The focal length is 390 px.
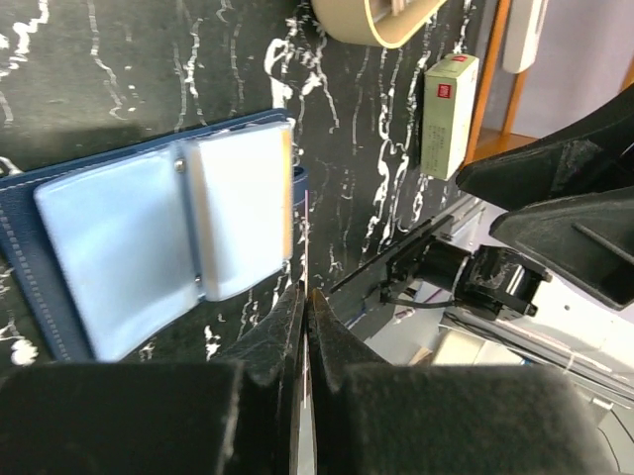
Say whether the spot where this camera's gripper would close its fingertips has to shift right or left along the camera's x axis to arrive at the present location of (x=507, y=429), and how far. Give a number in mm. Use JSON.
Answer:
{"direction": "right", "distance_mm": 17}

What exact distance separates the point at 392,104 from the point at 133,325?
0.275 meters

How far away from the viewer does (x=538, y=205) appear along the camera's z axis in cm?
17.5

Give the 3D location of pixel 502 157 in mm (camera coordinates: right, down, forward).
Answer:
(103, -44, 206)

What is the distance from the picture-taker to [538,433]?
1.18 inches

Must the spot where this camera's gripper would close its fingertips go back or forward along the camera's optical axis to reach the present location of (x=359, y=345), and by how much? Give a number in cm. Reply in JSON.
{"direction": "back", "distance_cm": 6.3}

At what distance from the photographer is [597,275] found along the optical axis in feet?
0.623

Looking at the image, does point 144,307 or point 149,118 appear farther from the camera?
point 144,307

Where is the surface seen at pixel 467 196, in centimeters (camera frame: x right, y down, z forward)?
(26.5, -7.4, 65.4)

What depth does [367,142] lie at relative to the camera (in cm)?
33.3

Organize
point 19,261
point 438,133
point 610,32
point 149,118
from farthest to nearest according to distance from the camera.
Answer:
point 610,32
point 438,133
point 149,118
point 19,261

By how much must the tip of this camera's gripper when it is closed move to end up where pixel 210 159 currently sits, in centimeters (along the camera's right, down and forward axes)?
(-4.7, -5.9, 4.2)

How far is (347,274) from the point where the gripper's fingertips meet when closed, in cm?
24.9

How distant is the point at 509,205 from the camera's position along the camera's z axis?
0.223 m

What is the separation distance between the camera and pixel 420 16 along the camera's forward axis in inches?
9.76

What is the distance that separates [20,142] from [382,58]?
10.14 inches

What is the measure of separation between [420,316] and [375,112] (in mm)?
456

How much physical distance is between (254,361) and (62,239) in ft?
0.382

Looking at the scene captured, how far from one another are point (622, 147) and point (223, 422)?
255 mm

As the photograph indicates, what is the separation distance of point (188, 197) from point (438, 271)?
1.294 ft

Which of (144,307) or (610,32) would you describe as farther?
(610,32)

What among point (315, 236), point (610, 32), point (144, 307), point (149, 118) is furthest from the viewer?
point (610, 32)

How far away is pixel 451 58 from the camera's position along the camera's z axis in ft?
1.258

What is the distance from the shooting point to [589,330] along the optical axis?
43.1 cm

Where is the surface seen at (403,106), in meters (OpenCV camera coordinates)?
(0.088, -0.125, 0.363)

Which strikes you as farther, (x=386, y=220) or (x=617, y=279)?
(x=386, y=220)

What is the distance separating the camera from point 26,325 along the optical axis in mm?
164
